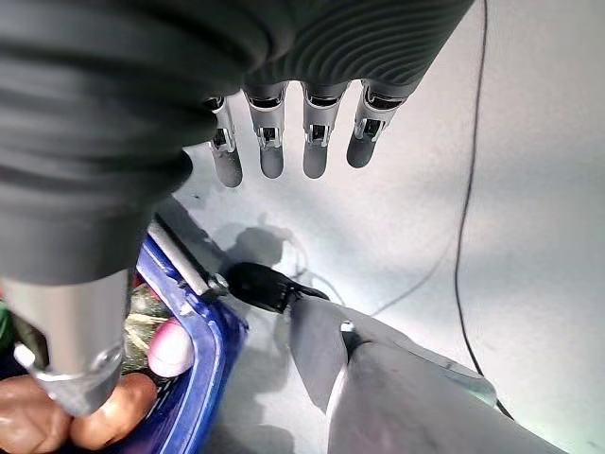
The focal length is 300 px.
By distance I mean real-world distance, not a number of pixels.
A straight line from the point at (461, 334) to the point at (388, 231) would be 236 millimetres long.
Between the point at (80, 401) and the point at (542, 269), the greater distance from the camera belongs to the point at (542, 269).
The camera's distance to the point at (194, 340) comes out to 199 millimetres.
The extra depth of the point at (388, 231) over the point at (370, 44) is 506 millimetres.
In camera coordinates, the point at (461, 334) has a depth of 566 millimetres.
